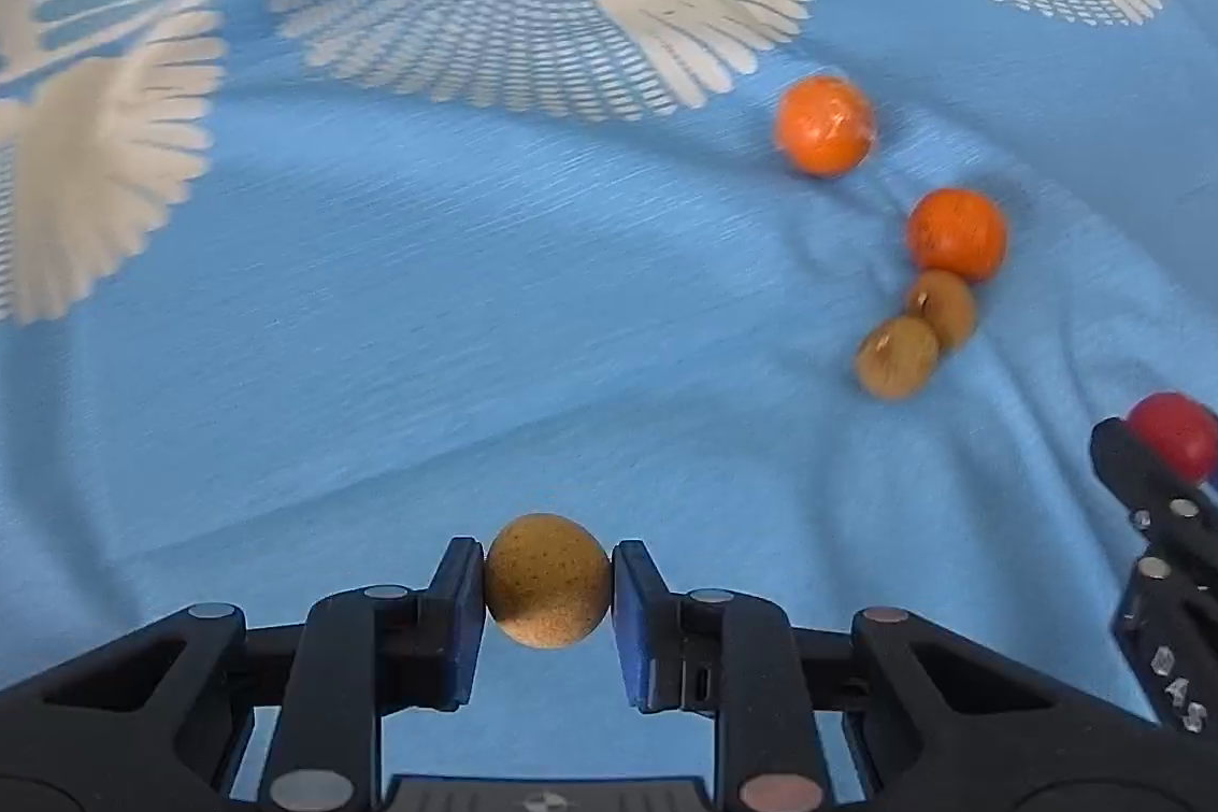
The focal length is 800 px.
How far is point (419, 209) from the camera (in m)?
0.288
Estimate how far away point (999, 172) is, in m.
0.275
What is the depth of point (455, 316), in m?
0.268
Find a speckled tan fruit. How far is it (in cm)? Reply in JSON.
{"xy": [548, 580], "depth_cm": 13.6}
